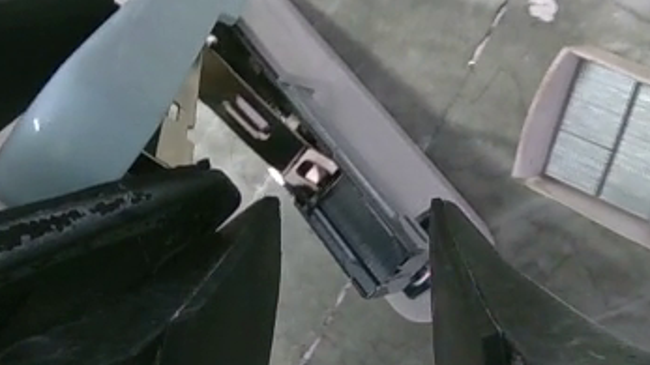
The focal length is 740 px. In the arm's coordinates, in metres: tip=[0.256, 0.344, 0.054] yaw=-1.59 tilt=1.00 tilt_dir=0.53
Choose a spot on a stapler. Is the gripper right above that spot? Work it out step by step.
Stapler: at (263, 57)
Where the gripper would land: (414, 204)
Error right in the picture ≈ -0.038 m
Error up in the picture ≈ 0.033 m
Picture right, in the arm's axes = (cos(yaw), sin(yaw)) = (cos(-1.59), sin(-1.59)) = (-0.019, -1.000)
Picture up, in the arm's axes = (-sin(yaw), cos(yaw)) = (1.000, -0.019)
Move = error right × picture right + error up × picture up = -0.038 × (-0.019, -1.000) + 0.033 × (1.000, -0.019) = (0.034, 0.037) m
Target = tip + move = (0.256, 0.344) + (0.034, 0.037) = (0.290, 0.381) m
Length of the move = √(0.034² + 0.037²) = 0.050 m
Lined up (within 0.02 m)? 0.050 ≥ 0.02, so no
